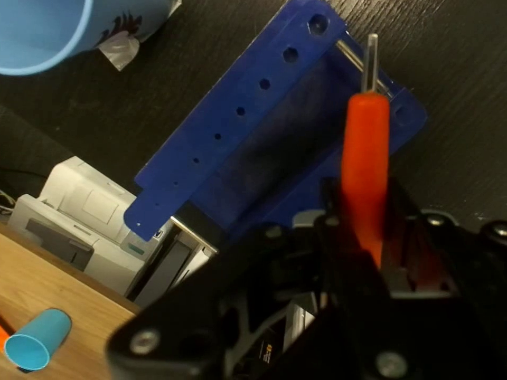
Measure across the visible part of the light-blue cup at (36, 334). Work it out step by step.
Physical span: about 7.0 cm
Opposite edges: (28, 323), (52, 355)
Apparent span = sqrt((52 - 28)^2 + (355 - 323)^2) = 40 px
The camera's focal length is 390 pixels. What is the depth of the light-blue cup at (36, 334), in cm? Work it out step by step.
Distance = focal length * physical span / apparent span = 390 * 7.0 / 40 = 68.2 cm
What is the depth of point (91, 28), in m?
0.172
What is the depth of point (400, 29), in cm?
28.1
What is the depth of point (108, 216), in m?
1.264
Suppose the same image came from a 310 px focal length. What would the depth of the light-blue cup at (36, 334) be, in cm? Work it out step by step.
Distance = focal length * physical span / apparent span = 310 * 7.0 / 40 = 54.2 cm
